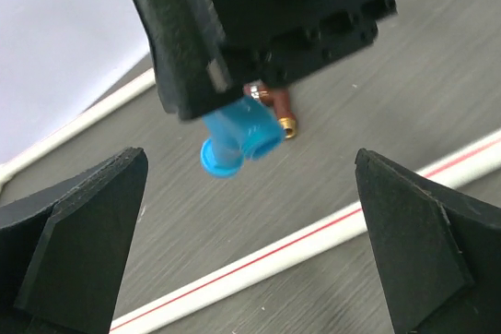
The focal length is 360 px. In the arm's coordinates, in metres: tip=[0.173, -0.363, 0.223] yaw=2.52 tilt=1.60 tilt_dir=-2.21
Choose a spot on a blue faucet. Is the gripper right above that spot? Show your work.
Blue faucet: at (236, 136)
Where the gripper would land: (251, 159)
Offset right in the image ≈ -0.003 m
Offset up in the image ≈ 0.008 m
Image right, in the arm's axes = (cos(yaw), sin(yaw)) = (cos(2.52), sin(2.52)) = (-0.813, 0.582)
Image up, in the arm's axes = (-sin(yaw), cos(yaw)) = (-0.582, -0.813)
Move = offset right × image right + offset up × image up = -0.003 × (-0.813, 0.582) + 0.008 × (-0.582, -0.813) = (-0.002, -0.008) m
Target = tip + move = (0.173, -0.363) + (-0.002, -0.008) = (0.171, -0.371) m
Distance to move = √((-0.002)² + (-0.008)²) = 0.008 m
Lined up (within 0.02 m)? 0.008 < 0.02, so yes
